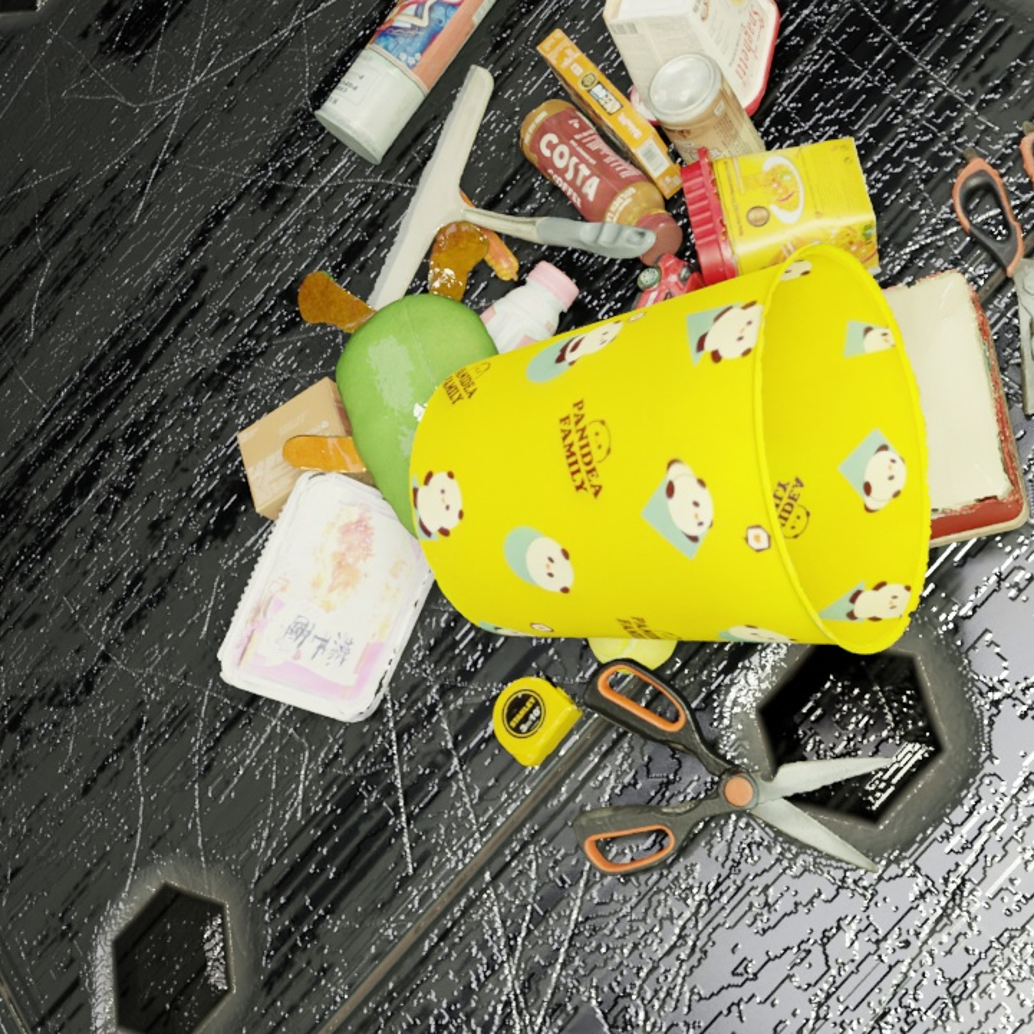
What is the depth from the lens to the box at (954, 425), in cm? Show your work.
Edges: (931, 275), (983, 536)
Physical size across the line of sight ≈ 17.6 cm
Apparent size = √((983 - 931)² + (536 - 275)²) = 266 px
Focal length ≈ 1320 px
Depth = focal length × physical size / apparent size = 1320 × 17.6 / 266 = 87.3 cm
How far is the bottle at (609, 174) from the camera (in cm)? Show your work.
Edges: (528, 113), (674, 254)
Physical size across the line of sight ≈ 16.3 cm
Apparent size = √((674 - 528)² + (254 - 113)²) = 203 px
Depth = focal length × physical size / apparent size = 1320 × 16.3 / 203 = 106.0 cm
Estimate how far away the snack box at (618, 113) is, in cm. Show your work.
Edges: (545, 39), (681, 188)
Physical size across the line of sight ≈ 16.3 cm
Apparent size = √((681 - 545)² + (188 - 39)²) = 202 px
Depth = focal length × physical size / apparent size = 1320 × 16.3 / 202 = 106.5 cm
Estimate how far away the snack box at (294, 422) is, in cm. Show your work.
Edges: (247, 483), (347, 417)
Physical size across the line of sight ≈ 9.6 cm
Apparent size = √((347 - 247)² + (483 - 417)²) = 120 px
Depth = focal length × physical size / apparent size = 1320 × 9.6 / 120 = 105.6 cm
